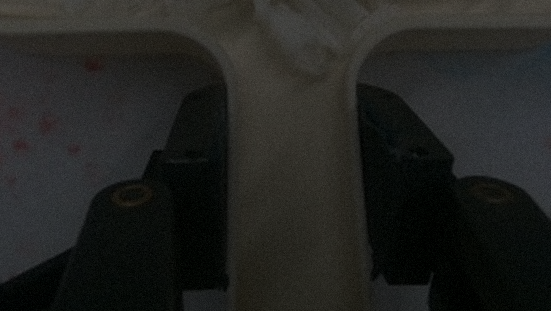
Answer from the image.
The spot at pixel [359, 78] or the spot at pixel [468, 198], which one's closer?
spot at pixel [468, 198]
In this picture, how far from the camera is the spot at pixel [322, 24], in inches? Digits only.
3.9
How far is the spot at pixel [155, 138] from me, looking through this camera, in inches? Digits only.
4.4
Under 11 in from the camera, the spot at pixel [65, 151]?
yes
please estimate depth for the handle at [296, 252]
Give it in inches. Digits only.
3.8
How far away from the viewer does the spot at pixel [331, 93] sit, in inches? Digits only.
4.0
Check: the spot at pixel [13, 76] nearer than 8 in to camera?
yes
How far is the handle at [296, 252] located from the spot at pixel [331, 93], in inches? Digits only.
1.4
